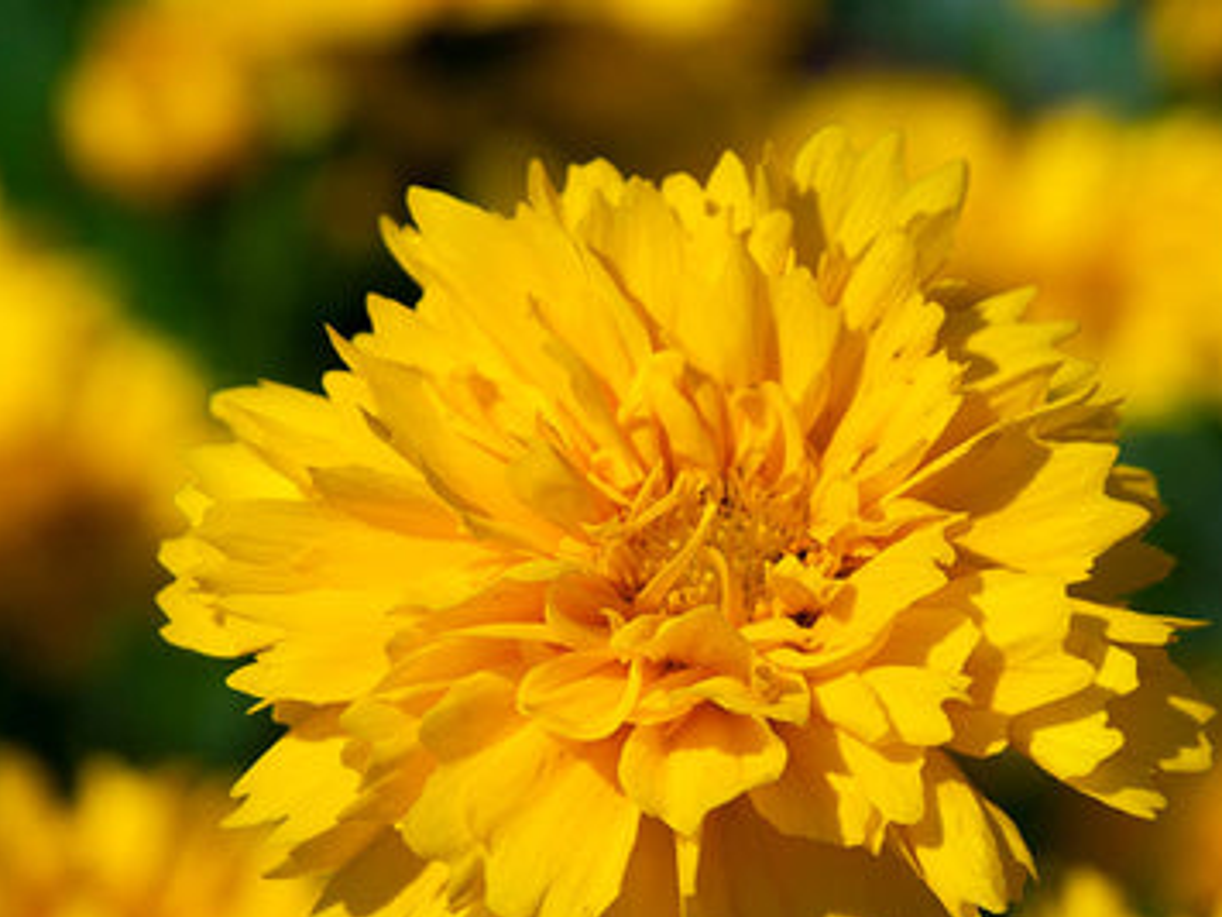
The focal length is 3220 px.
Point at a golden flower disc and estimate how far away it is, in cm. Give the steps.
Pixel: (677, 606)
Opposite edges: (245, 801), (1110, 410)
Apparent size = sqrt((1110 - 245)^2 + (801 - 410)^2) = 949 px
True size: about 4.8 cm
Depth = focal length * true size / apparent size = 3220 * 4.8 / 949 = 16.3 cm
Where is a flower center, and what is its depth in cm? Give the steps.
Pixel: (698, 547)
Opposite edges: (602, 561), (801, 534)
Apparent size = sqrt((801 - 602)^2 + (561 - 534)^2) = 201 px
True size: about 1.1 cm
Depth = focal length * true size / apparent size = 3220 * 1.1 / 201 = 17.6 cm
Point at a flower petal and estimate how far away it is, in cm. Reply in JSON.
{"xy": [698, 764], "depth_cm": 15.8}
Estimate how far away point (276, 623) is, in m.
0.159
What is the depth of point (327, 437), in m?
0.167
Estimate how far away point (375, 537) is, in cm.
16.4
